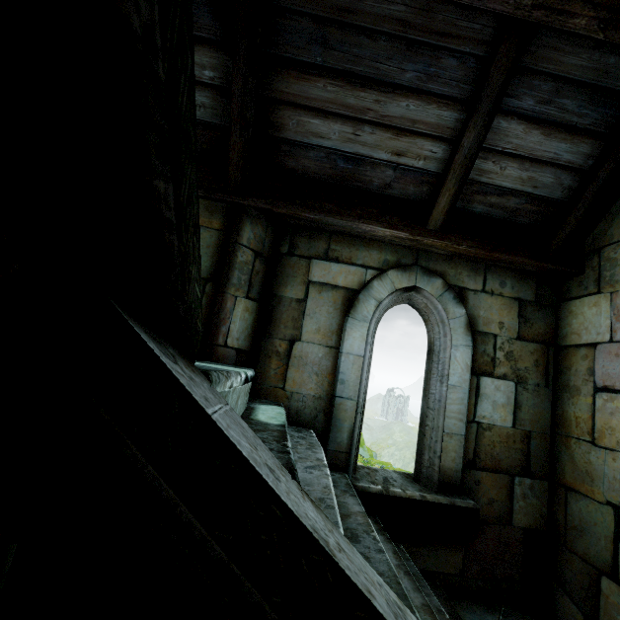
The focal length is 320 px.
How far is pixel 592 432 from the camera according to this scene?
9.01 feet

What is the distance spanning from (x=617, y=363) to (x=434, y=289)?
5.18ft

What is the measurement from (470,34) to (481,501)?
3907 mm

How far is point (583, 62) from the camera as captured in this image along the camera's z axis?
2.35 m

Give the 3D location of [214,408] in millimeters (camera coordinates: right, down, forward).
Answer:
(-275, 282, 908)

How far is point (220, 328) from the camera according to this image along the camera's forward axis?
8.98 feet

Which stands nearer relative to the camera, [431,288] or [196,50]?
[196,50]

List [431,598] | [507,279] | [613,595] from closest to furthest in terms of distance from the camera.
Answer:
[431,598]
[613,595]
[507,279]

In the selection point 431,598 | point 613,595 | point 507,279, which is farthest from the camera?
point 507,279

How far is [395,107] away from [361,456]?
46979 millimetres

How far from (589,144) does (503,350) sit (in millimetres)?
1947

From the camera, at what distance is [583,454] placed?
2788mm

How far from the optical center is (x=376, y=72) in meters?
2.46

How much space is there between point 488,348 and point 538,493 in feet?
4.72

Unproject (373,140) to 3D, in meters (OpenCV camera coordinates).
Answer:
(0.55, -1.47, 2.75)

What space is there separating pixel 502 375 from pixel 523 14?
2.89 metres

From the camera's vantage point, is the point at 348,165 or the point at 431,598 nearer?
the point at 431,598

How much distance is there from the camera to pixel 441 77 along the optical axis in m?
2.46

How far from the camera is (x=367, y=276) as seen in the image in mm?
3243

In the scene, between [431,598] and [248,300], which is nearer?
[431,598]

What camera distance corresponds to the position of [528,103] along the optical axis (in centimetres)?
252

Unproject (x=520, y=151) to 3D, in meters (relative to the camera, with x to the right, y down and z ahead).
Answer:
(1.82, -1.37, 2.73)

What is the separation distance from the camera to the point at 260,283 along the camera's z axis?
3.06 m
